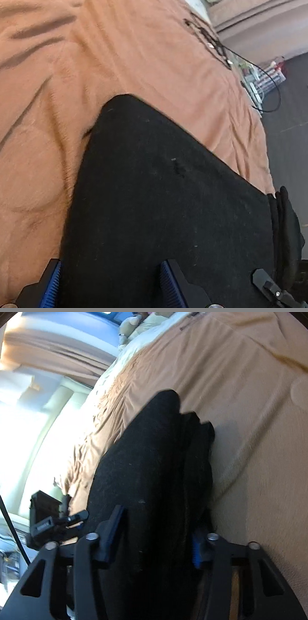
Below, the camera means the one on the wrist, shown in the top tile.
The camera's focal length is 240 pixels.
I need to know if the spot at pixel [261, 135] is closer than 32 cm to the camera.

no

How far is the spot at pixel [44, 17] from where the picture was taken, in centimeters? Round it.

16

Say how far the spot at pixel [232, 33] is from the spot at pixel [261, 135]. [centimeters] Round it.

111

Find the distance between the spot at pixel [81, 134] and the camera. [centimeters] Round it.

15

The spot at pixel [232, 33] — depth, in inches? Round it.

57

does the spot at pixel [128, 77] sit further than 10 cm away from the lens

yes

